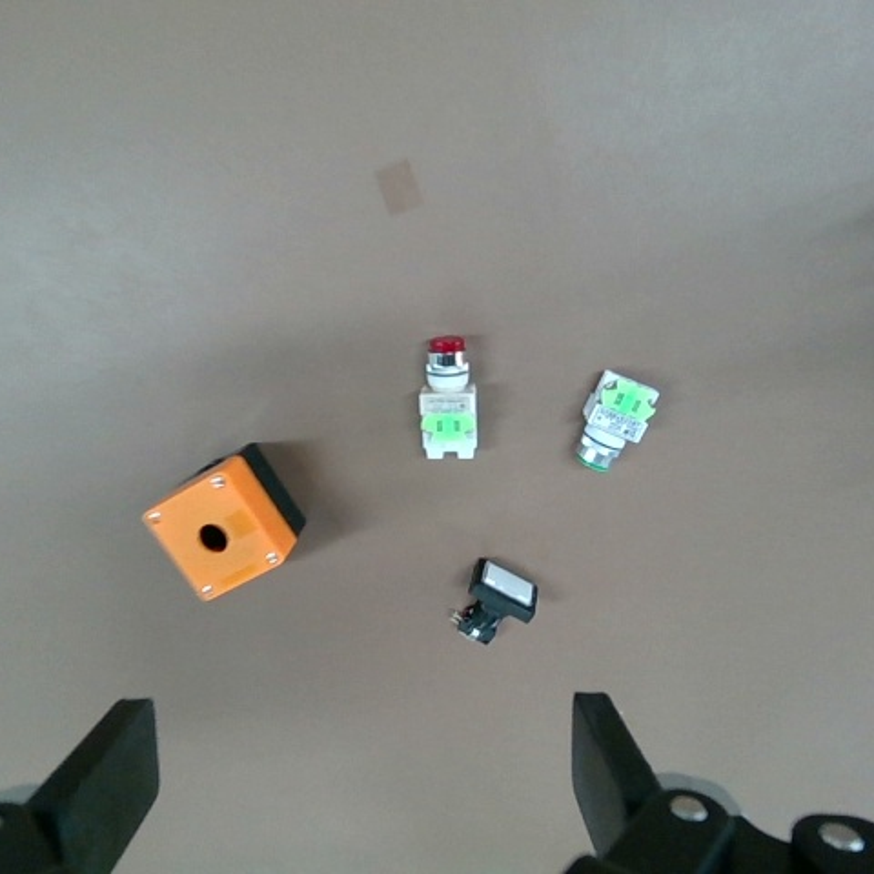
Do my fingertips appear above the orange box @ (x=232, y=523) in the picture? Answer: no
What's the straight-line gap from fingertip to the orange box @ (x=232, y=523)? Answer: 0.332 meters
